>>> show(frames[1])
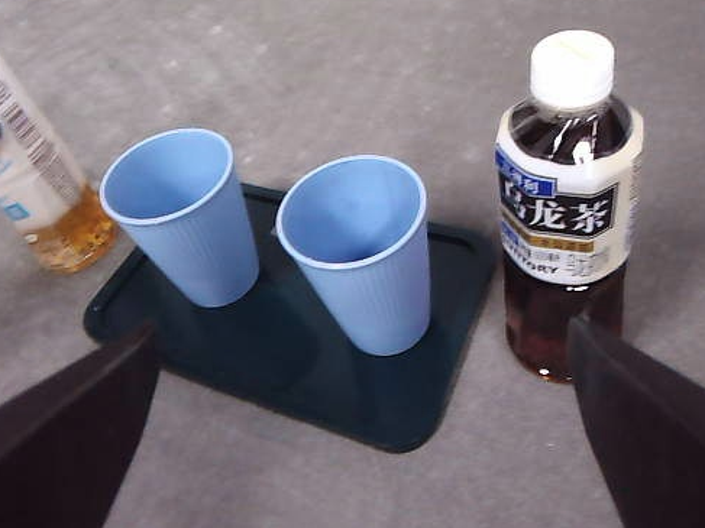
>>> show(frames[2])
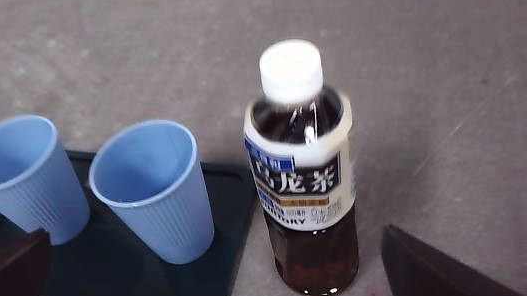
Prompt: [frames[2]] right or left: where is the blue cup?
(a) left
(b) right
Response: (a) left

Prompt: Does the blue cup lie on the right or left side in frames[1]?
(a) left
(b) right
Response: (a) left

